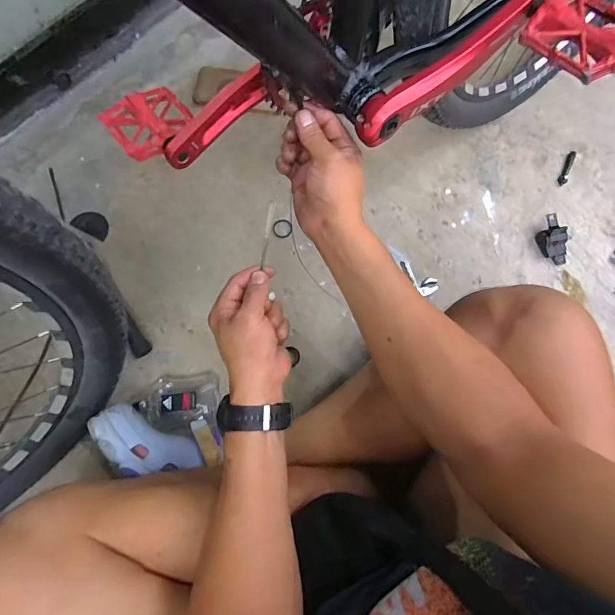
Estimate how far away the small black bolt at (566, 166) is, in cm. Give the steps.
Endpoints: (573, 150), (559, 186)
Actual size ≈ 7.0 cm
Size in pixels = √((573 - 559)² + (186 - 150)²) = 39 px
Focal length ≈ 410 px
Depth = focal length · actual size / size in pixels = 410 · 7.0 / 39 = 73.6 cm
